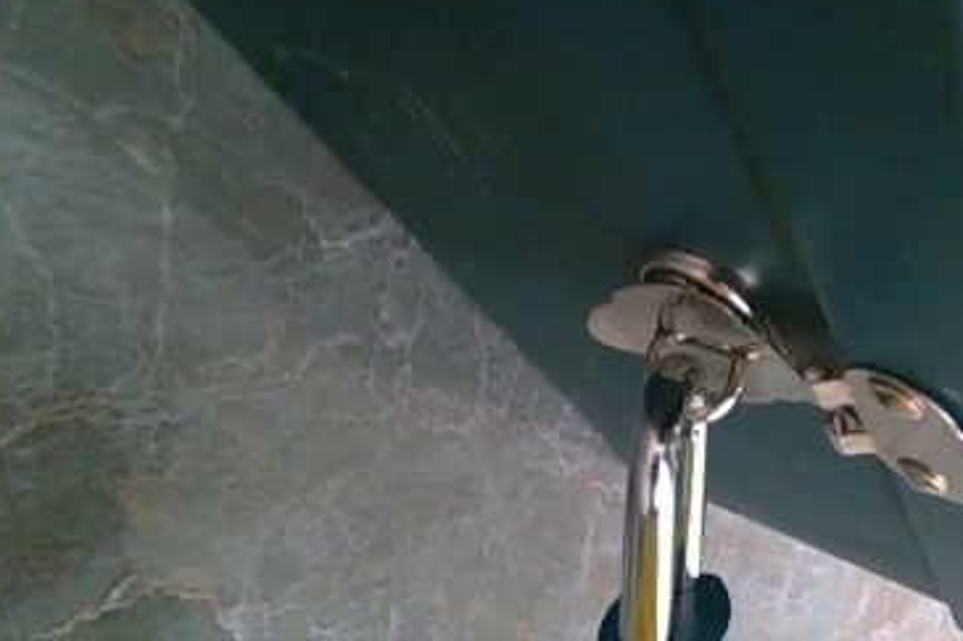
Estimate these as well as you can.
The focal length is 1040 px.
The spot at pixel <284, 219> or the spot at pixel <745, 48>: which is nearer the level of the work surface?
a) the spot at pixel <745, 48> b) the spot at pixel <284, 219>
b
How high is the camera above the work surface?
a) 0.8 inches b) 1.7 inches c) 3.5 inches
c
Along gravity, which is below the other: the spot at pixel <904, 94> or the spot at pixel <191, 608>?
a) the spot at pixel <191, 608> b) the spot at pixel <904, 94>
a
